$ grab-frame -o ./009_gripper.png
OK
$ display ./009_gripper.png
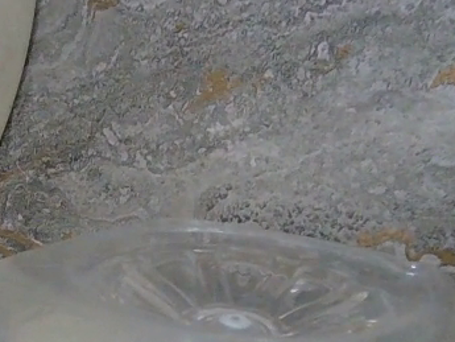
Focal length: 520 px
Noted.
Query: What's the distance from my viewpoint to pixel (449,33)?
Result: approx. 9.8 centimeters
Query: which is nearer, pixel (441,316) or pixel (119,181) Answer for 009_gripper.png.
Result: pixel (441,316)
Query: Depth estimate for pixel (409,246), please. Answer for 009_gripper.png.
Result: approx. 9.8 centimeters
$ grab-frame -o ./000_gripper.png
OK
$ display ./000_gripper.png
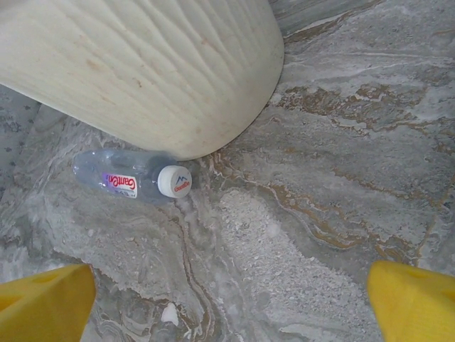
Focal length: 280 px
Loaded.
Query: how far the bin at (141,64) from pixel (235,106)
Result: approx. 9.8 centimeters
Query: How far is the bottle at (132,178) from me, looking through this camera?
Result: approx. 27.7 centimeters
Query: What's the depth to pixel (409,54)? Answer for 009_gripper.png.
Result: approx. 10.0 centimeters
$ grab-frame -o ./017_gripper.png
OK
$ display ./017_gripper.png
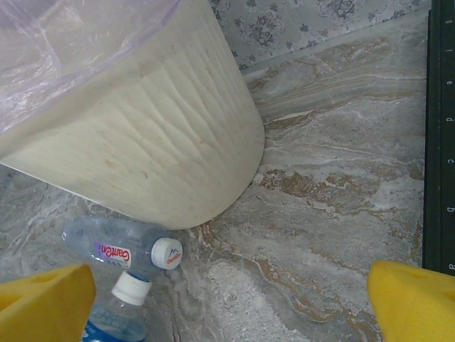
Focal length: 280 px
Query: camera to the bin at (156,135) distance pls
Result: approx. 21.2 centimeters
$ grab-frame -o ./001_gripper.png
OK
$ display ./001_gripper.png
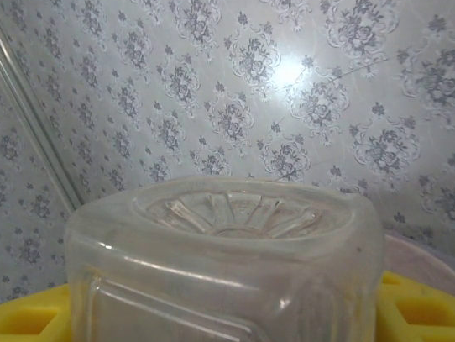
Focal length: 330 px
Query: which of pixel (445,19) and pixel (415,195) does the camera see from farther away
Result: pixel (415,195)
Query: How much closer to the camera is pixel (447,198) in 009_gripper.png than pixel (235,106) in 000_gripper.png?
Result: 16.4 centimeters
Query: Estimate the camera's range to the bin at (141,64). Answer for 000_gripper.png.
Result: approx. 19.0 centimeters
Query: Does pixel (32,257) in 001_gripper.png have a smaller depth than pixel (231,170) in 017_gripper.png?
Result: nope
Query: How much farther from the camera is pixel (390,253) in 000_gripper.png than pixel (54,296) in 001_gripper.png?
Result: 11.0 centimeters
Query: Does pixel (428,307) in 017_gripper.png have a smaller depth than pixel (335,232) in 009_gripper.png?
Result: yep
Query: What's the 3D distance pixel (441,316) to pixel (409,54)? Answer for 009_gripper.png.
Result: approx. 4.8 centimeters
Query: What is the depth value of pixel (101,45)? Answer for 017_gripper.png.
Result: approx. 15.1 centimeters
